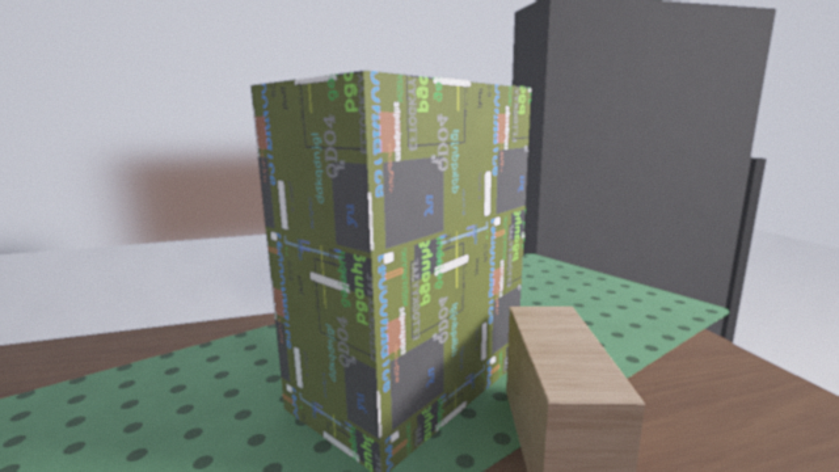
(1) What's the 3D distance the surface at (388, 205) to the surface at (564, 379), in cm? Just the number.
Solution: 13.1
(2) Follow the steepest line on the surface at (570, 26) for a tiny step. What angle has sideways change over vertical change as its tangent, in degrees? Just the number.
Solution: 0
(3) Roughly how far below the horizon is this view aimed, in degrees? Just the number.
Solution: 14
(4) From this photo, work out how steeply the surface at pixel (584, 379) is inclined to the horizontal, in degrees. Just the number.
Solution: 0
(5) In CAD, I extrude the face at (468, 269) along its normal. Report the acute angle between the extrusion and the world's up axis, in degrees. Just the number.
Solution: 90
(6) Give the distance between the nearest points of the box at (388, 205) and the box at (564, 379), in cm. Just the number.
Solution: 1.3
